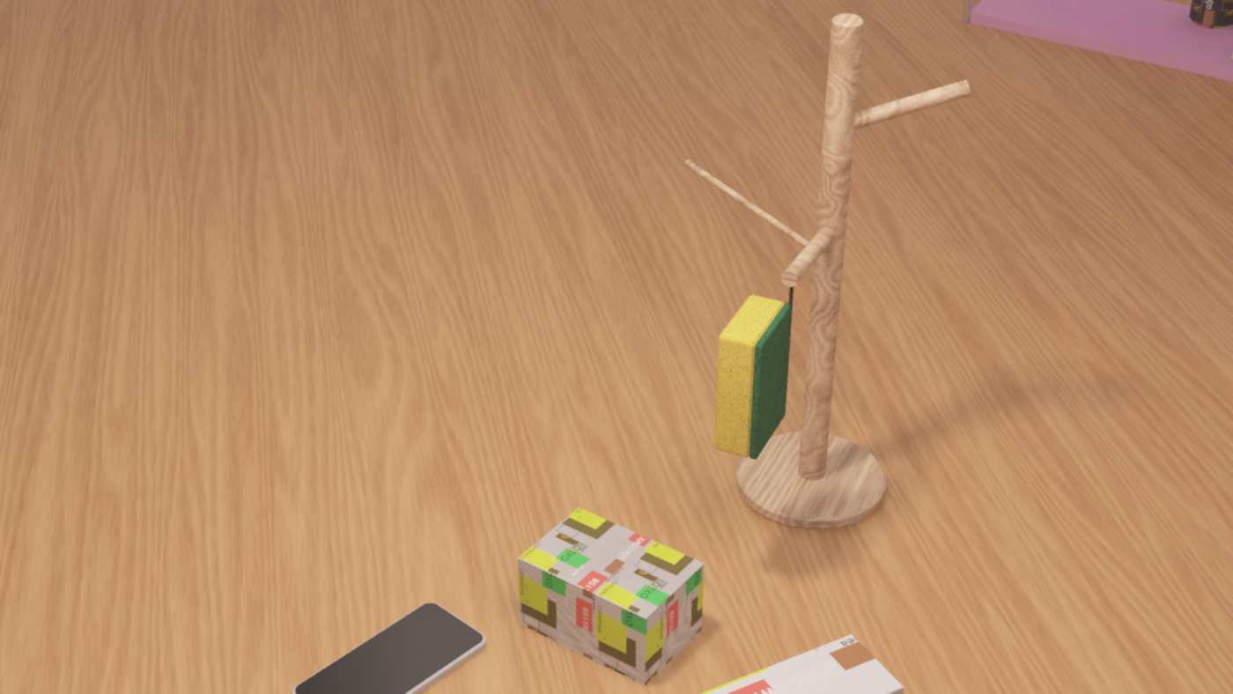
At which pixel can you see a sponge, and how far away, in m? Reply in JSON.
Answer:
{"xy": [752, 376], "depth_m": 1.313}

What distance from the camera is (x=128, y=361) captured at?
67.98 inches

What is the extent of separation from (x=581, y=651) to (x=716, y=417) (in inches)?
8.43

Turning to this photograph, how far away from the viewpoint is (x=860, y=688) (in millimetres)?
1201

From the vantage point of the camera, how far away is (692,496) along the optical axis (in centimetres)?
154.1

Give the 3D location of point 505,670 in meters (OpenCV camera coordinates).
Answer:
(-0.087, 0.254, 1.348)

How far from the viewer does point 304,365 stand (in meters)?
1.721

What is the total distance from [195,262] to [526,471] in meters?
0.544

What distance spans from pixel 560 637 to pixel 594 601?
0.063 metres

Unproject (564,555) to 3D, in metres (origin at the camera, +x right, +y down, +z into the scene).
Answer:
(-0.041, 0.165, 1.359)

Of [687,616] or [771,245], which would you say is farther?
[771,245]

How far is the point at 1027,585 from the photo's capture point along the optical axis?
143.9 cm

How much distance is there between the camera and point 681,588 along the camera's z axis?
1.332 m

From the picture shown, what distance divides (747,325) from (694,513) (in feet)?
0.859

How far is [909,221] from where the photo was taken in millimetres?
1988

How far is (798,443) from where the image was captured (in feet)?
5.206

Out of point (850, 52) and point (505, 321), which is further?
point (505, 321)

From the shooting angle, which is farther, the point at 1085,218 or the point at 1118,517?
the point at 1085,218
